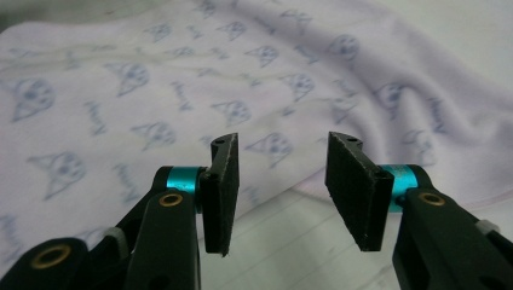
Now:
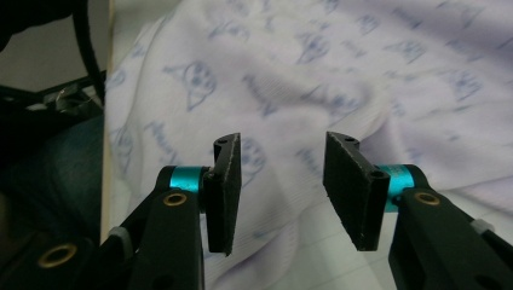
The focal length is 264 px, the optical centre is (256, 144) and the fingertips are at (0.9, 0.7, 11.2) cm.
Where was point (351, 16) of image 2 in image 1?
[224, 22]
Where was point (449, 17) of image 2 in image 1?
[290, 25]
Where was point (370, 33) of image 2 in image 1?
[237, 38]
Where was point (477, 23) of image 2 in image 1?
[308, 31]
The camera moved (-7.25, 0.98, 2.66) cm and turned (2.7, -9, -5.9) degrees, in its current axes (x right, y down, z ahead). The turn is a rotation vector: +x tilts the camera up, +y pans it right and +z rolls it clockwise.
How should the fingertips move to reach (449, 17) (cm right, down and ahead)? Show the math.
Match in image 1: (290, 25)
Lens distortion: small
With the camera's turn undone = (290, 25) rotated by (-2.7, 9, 5.9) degrees = (344, 42)
Disparity in x = 344 - 449 = -105 px
Pixels from centre = 344 - 256 = 88 px
Depth = (focal length * move right - pixels from centre * move ahead) / disparity = (264 * (-7.25) - 88 * 2.66) / (-105) = (-1914 - 234.08) / (-105) = -2148.08 / (-105) = 20.5 cm
Right of the camera ~ 15.2 cm
Down from the camera ~ -10.0 cm
Offset = (right, down, depth) - fingertips = (15.2, -10.0, 20.5) - (0.9, 0.7, 11.2) = (14.3, -10.7, 9.3) cm
Between the fingers? no
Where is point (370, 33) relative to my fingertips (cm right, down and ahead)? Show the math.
Match in image 1: (237, 38)
Lens distortion: small
With the camera's turn undone = (237, 38) rotated by (-2.7, 9, 5.9) degrees = (289, 53)
Disparity in x = 289 - 370 = -81 px
Pixels from centre = 289 - 256 = 33 px
Depth = (focal length * move right - pixels from centre * move ahead) / disparity = (264 * (-7.25) - 33 * 2.66) / (-81) = (-1914 - 87.78) / (-81) = -2001.78 / (-81) = 24.7 cm
Right of the camera ~ 10.8 cm
Down from the camera ~ -10.5 cm
Offset = (right, down, depth) - fingertips = (10.8, -10.5, 24.7) - (0.9, 0.7, 11.2) = (9.9, -11.2, 13.5) cm
Between the fingers? no
